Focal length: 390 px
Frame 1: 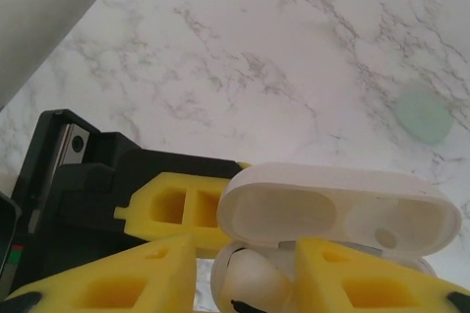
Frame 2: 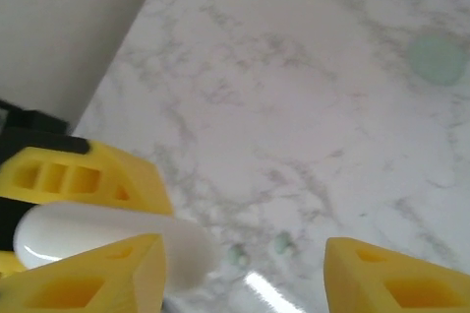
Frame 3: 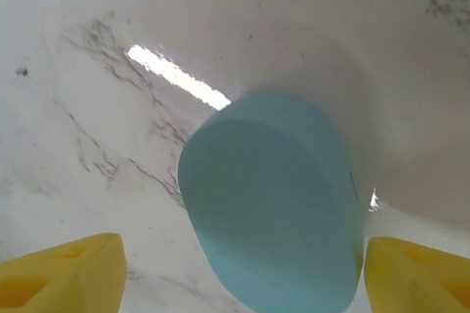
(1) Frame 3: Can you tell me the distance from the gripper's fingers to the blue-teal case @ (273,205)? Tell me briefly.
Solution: Distance is 2.1 cm.
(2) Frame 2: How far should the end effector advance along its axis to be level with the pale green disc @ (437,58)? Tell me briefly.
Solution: About 32.0 cm.
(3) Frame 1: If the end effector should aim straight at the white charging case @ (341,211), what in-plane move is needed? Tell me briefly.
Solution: 2.4 cm to the right and 0.7 cm up should do it.
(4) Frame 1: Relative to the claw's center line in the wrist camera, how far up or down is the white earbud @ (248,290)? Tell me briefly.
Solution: Jog 1.0 cm down.
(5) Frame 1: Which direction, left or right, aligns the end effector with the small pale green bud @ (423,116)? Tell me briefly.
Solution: It's right for the small pale green bud @ (423,116).
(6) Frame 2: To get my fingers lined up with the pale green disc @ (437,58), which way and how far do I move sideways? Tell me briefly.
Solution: It comes to 20.1 cm to the right.
